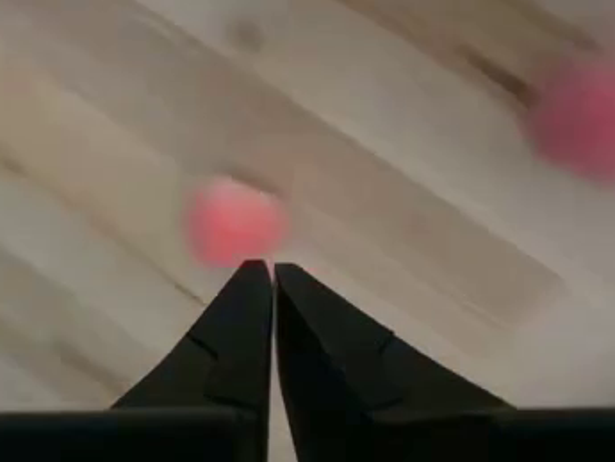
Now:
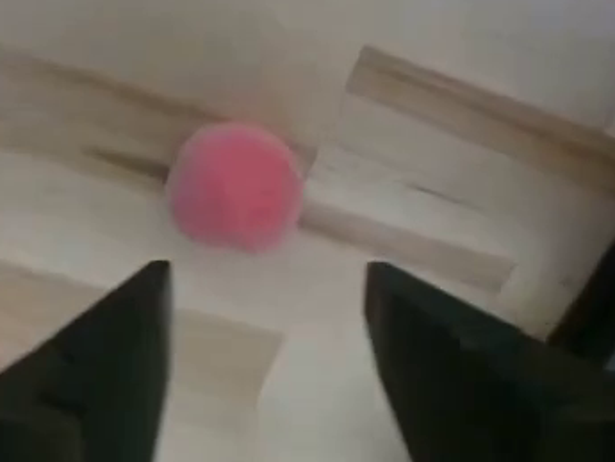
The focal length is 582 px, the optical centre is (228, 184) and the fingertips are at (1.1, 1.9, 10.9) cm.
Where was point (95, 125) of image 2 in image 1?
[472, 24]
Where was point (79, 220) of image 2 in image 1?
[426, 113]
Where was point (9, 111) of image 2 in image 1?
out of view
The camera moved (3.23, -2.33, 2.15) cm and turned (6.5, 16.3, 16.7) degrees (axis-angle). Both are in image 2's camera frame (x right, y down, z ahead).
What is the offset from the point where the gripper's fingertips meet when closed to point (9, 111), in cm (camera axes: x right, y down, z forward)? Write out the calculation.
In image 1: out of view, so can't triangulate
Estimated depth ≈ 14.4 cm
Right of the camera = (x - centre x) × depth / focal length = (9 - 228) × 14.4 / 582 = -5.4 cm
Down from the camera = (y - centre y) × depth / focal length = (111 - 184) × 14.4 / 582 = -1.8 cm
From the fingertips = (right, down, depth) - fingertips = (-5.4, -1.8, 14.4) - (1.1, 1.9, 10.9) = (-6.5, -3.7, 3.5) cm
Is that point where the fingertips would close? no
